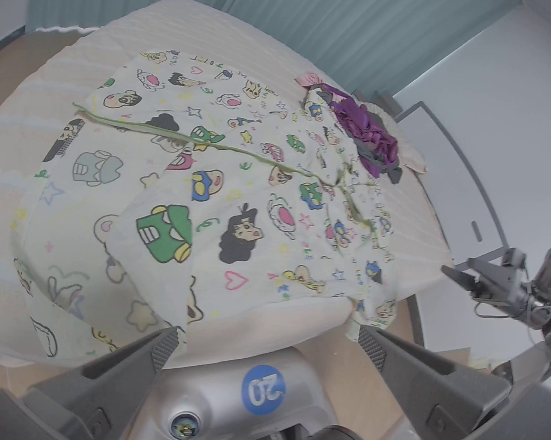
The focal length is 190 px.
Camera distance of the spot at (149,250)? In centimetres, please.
I'd say 13 centimetres.

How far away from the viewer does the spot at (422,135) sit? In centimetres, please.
Estimated at 140 centimetres.

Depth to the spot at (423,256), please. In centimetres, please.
Estimated at 63 centimetres.

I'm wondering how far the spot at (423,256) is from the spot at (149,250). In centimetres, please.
Straight line: 84 centimetres.

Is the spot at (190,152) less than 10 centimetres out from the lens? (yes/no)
No.

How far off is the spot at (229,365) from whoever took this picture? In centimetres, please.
Approximately 28 centimetres.

